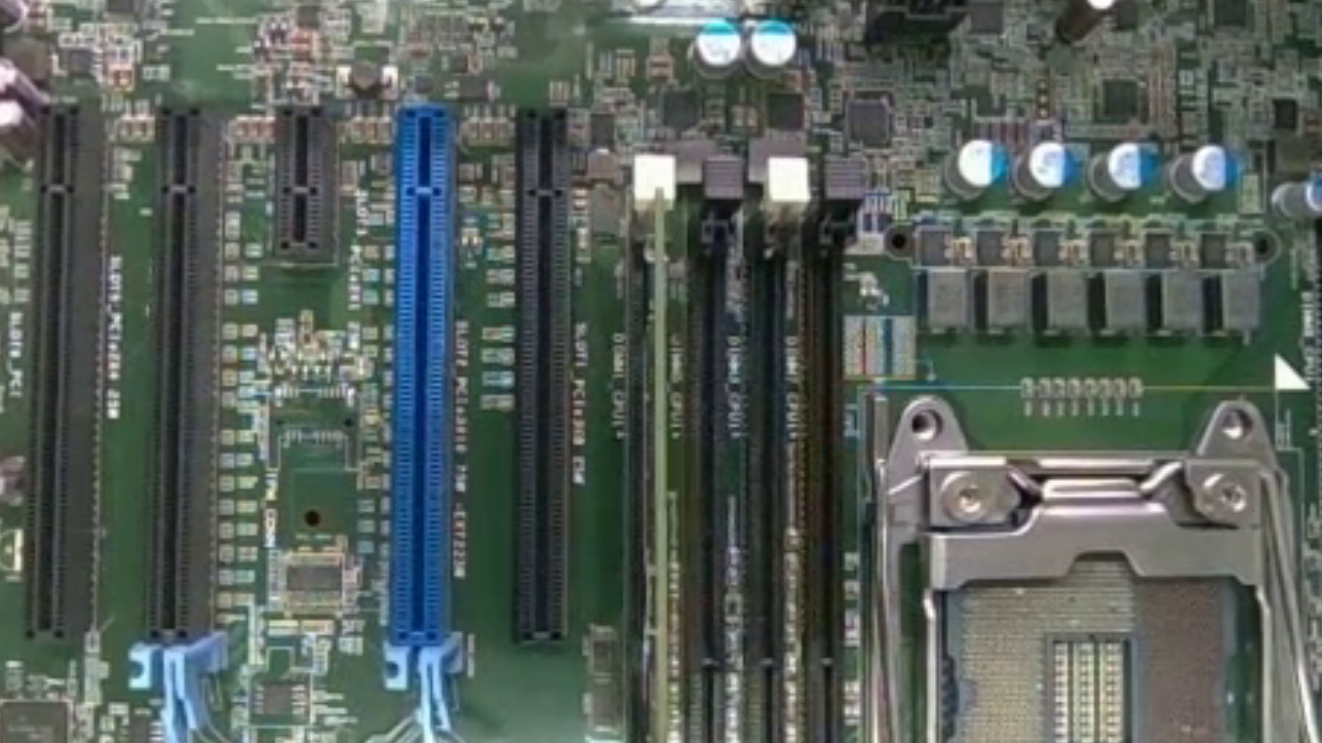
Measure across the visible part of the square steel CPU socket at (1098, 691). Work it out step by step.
True span ≈ 7.8 cm
Edge pixels: (870, 689), (1311, 694)
Apparent span = √((1311 − 870)² + (694 − 689)²) = 441 px
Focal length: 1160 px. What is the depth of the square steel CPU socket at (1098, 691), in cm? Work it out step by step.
Distance from the camera = focal length × true span ÷ apparent span = 1160 × 7.8 ÷ 441 = 20.5 cm
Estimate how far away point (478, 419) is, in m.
0.203
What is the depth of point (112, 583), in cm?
19.9
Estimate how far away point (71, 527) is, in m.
0.198
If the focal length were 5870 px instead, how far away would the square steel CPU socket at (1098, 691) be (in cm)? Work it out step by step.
Distance from the camera = focal length × true span ÷ apparent span = 5870 × 7.8 ÷ 441 = 103.8 cm
